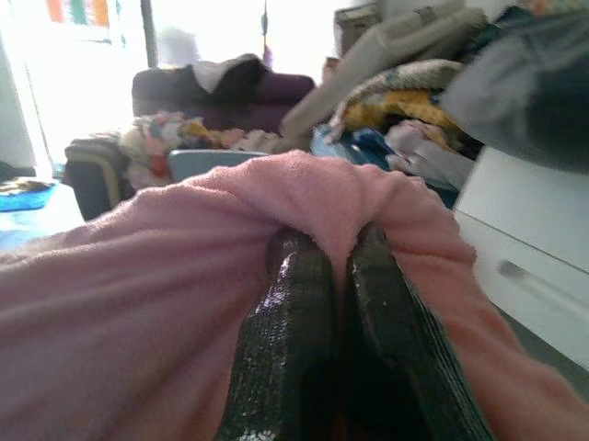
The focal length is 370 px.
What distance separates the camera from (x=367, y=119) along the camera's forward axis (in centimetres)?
97.8

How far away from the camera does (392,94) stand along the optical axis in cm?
93.5

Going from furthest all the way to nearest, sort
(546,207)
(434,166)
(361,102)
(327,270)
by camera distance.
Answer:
(361,102) > (434,166) > (546,207) > (327,270)

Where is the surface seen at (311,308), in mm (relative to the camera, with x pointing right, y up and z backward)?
(3, -16, -62)

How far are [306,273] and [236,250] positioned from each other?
3.6cm

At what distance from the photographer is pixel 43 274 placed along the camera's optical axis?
94 millimetres

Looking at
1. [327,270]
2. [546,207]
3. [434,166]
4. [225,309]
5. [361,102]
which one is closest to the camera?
[327,270]

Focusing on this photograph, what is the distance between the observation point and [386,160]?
2.830 ft

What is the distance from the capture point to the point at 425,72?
0.833 meters

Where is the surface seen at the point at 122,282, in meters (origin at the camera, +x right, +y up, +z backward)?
(-0.043, -0.017, -0.093)

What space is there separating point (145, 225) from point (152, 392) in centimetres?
5.0

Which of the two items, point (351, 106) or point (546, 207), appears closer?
point (546, 207)

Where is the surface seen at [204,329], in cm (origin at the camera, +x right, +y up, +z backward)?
(-2.1, -2.8, -8.9)

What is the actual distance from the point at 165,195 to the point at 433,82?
2.770ft

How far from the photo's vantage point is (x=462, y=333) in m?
0.093

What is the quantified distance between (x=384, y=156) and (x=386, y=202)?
81.0cm

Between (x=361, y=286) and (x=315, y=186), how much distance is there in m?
0.032

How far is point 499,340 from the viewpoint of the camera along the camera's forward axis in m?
0.098

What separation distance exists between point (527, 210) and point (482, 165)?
10.8 centimetres

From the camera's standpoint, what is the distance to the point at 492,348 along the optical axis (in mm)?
89

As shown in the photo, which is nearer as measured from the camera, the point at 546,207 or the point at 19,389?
the point at 19,389

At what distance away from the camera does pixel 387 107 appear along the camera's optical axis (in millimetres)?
926

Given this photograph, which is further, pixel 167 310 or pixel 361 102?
pixel 361 102
